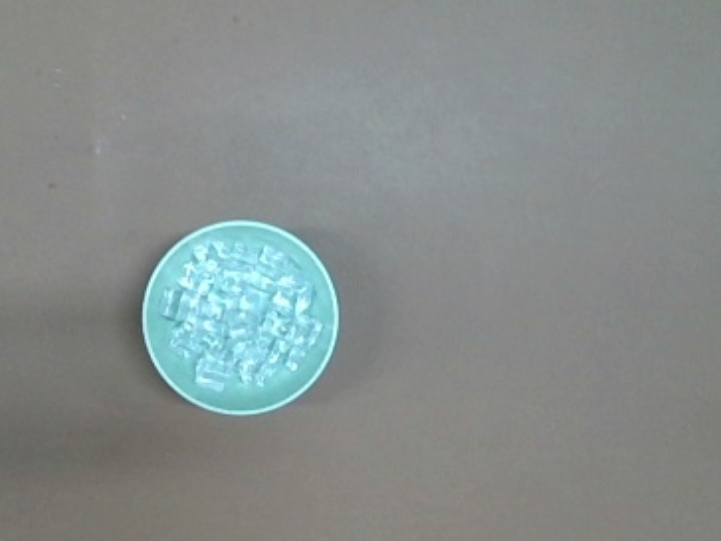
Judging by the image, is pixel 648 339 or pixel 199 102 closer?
pixel 199 102

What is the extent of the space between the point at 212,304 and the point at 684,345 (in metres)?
0.368

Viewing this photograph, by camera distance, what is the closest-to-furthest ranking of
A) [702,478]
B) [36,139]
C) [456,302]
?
[36,139]
[456,302]
[702,478]

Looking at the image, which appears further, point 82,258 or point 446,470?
point 446,470

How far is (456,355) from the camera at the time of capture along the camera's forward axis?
599mm

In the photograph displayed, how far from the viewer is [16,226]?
541mm

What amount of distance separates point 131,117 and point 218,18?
0.093 m

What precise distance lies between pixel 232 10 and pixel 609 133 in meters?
0.290

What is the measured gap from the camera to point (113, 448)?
0.563m

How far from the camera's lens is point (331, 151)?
573 mm

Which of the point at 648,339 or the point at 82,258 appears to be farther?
the point at 648,339

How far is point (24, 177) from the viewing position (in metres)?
0.539

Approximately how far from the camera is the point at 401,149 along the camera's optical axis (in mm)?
581

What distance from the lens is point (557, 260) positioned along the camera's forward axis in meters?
0.605

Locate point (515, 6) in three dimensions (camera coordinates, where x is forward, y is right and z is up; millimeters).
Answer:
(585, 110, 188)

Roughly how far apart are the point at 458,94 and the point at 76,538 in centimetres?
44.5

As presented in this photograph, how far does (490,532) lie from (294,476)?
16.6 centimetres

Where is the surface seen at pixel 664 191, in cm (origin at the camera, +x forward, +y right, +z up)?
(61.3, 22.7, 5.8)

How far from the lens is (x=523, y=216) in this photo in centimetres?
59.8

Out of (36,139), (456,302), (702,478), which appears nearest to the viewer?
(36,139)

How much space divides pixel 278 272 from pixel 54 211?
0.558 ft

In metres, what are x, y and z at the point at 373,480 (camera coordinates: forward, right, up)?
(0.596, 0.010, -0.165)

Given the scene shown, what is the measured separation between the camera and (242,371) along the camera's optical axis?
550 mm
